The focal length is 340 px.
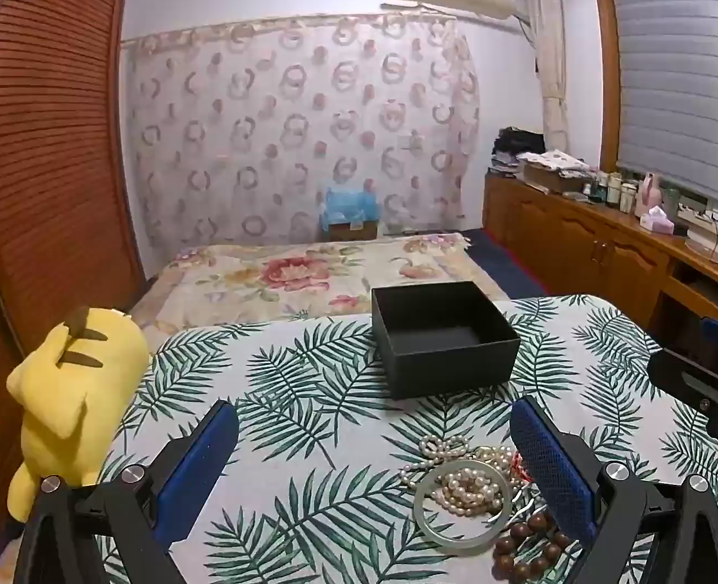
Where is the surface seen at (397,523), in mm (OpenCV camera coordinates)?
(26, 163, 198)

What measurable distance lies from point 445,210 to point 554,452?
2.318m

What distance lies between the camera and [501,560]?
0.510 feet

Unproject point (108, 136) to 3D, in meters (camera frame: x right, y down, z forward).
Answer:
(-0.909, -0.569, 0.879)

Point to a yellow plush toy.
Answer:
(73, 389)

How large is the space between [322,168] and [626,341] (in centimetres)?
199.1

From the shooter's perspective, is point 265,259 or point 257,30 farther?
point 257,30

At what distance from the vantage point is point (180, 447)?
76 mm

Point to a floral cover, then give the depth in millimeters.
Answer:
(310, 273), 1252 millimeters

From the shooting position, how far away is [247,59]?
5.379 feet

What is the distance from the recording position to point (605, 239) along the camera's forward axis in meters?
1.233

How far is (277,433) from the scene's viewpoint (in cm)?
27.7

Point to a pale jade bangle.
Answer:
(420, 515)

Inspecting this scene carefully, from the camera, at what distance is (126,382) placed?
0.521 m

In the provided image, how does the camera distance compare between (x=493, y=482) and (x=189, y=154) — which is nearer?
(x=493, y=482)

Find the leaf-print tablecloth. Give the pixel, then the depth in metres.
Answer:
[288, 482], 0.232 metres

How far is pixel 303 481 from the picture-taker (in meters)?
0.233

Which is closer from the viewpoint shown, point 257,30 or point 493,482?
point 493,482

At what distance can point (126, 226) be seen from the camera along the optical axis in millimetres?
1069

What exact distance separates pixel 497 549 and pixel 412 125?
2.227 m

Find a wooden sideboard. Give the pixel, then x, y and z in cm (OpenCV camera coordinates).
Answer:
(596, 240), at (110.6, -25.5, 129.2)

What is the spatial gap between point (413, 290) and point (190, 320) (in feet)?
2.583

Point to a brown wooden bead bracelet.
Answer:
(527,549)
